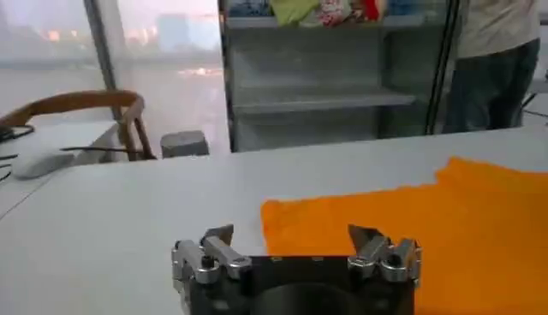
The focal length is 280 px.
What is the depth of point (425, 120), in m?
1.385
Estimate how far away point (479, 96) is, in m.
1.242
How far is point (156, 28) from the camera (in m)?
1.612
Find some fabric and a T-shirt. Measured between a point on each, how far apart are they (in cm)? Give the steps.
Fabric: pixel (493, 77), depth: about 120.7 cm
T-shirt: pixel (501, 26), depth: about 112.6 cm
Offset in the image plane: about 18.4 cm
Depth offset = 120.7 - 112.6 = 8.1 cm
Distance = sqrt(offset in the image plane^2 + depth offset^2) = sqrt(18.4^2 + 8.1^2) = 20.1 cm
